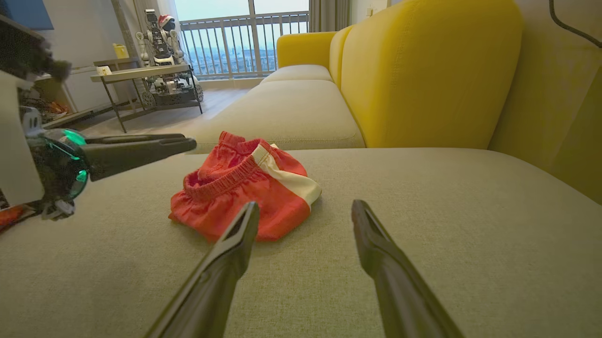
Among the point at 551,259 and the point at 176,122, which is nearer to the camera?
the point at 551,259

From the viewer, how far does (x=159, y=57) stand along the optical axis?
257.5 centimetres

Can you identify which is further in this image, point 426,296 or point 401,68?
point 401,68

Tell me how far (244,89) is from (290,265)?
3787 millimetres

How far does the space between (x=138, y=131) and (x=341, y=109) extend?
194.6 cm

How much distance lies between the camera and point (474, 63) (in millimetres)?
510

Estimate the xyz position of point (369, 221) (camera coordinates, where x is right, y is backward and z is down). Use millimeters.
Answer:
(27, -92, 13)

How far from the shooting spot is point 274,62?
12.347 ft

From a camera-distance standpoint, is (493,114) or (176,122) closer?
(493,114)

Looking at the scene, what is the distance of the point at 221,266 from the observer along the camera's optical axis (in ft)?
0.242

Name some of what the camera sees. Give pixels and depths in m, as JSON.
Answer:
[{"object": "garment", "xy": [244, 183], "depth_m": 0.262}, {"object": "yellow back cushion", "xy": [423, 70], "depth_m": 0.528}]

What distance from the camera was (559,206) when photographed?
0.302 metres

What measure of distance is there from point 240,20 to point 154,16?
1.486 meters

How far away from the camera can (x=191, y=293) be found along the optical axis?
64mm

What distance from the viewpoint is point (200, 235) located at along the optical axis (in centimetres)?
27.6

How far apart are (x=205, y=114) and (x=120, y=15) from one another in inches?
76.35

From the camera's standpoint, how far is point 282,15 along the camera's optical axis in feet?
11.212

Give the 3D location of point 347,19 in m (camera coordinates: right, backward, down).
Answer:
(0.639, -3.163, -2.347)
